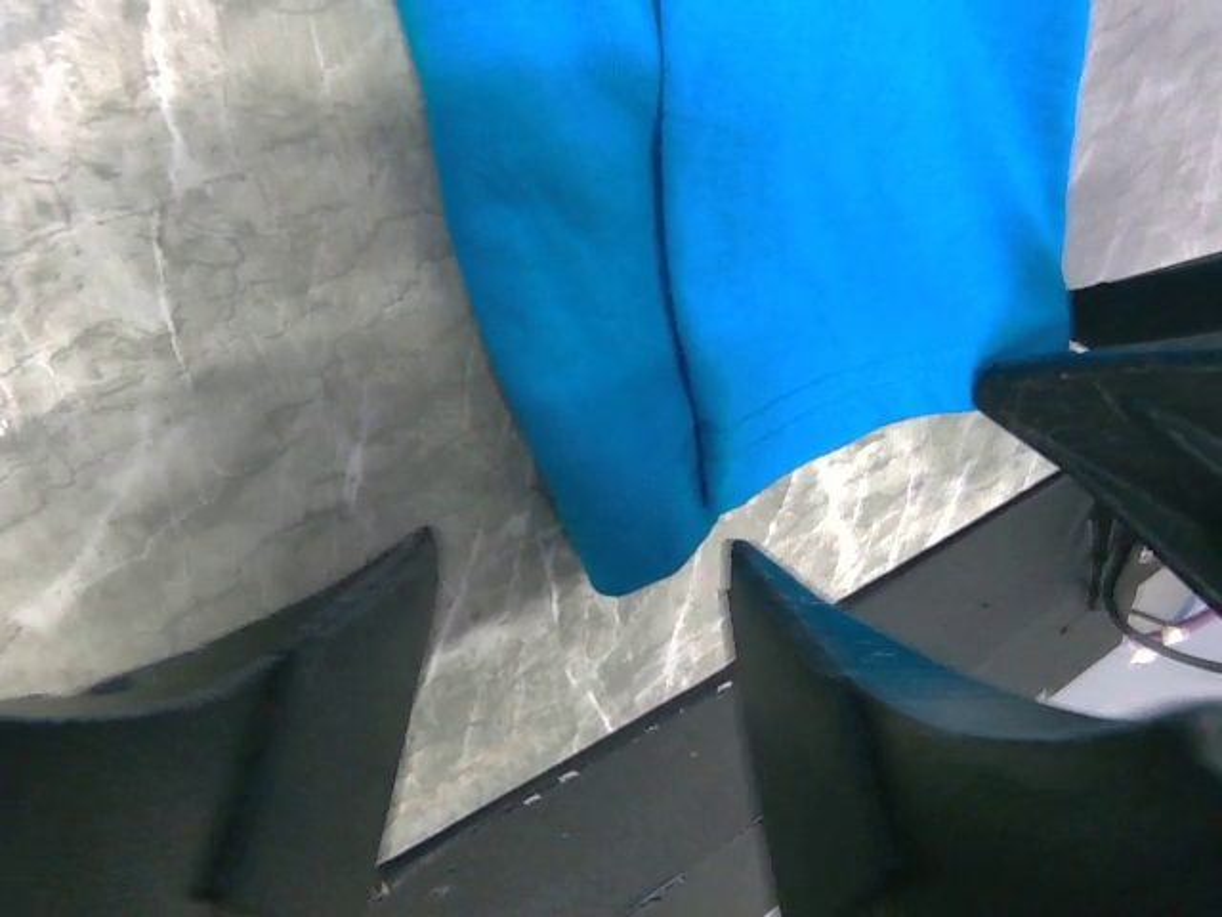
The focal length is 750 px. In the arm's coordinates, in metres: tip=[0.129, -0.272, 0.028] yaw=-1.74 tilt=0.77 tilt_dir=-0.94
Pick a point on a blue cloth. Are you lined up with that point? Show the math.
Blue cloth: at (753, 228)
Where the gripper would land if lowered vertically: (561, 539)
Error right in the picture ≈ 0.043 m
Error up in the picture ≈ 0.060 m
Picture right, in the arm's axes = (cos(yaw), sin(yaw)) = (cos(-1.74), sin(-1.74)) = (-0.168, -0.986)
Picture up, in the arm's axes = (-sin(yaw), cos(yaw)) = (0.986, -0.168)
Move = error right × picture right + error up × picture up = 0.043 × (-0.168, -0.986) + 0.060 × (0.986, -0.168) = (0.052, -0.052) m
Goal = tip + move = (0.129, -0.272) + (0.052, -0.052) = (0.181, -0.324) m
Length of the move = √(0.052² + (-0.052)²) = 0.074 m
Lined up (within 0.02 m)? 0.074 ≥ 0.02, so no
